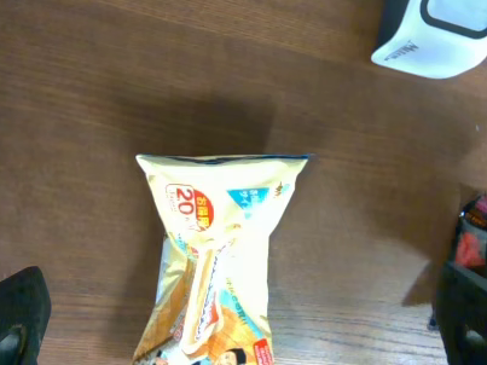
the yellow snack bag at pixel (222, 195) forward distance from tips along the tool axis - 17.0cm
L/R of the yellow snack bag w.r.t. gripper - left
